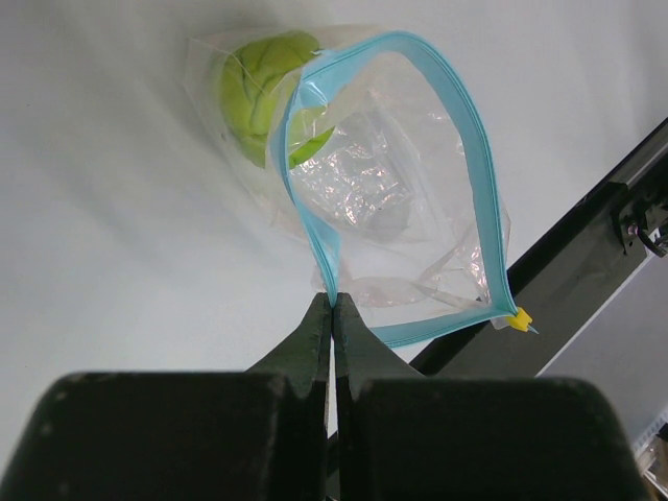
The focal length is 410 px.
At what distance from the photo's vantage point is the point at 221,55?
216 mm

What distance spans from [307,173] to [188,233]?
0.266 ft

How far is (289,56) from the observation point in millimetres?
198

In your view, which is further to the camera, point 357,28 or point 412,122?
point 412,122

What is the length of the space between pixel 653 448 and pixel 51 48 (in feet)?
3.086

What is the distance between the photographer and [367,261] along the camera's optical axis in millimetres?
298

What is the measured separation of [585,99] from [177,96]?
345mm

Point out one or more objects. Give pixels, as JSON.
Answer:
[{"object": "yellow slider", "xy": [519, 320]}]

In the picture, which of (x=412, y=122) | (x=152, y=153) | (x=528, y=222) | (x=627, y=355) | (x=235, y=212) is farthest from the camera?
(x=627, y=355)

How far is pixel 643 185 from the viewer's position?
43.2 cm

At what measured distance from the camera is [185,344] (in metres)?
0.256

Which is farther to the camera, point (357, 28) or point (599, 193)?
point (599, 193)

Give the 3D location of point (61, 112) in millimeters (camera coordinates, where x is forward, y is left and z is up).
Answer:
(194, 129, 66)

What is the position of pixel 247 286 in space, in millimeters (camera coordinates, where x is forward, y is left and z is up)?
(265, 55, -23)

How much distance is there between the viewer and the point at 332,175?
0.267 metres

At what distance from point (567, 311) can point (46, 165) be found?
481 millimetres

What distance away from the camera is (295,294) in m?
0.283

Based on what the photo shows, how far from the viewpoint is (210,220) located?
0.241 meters
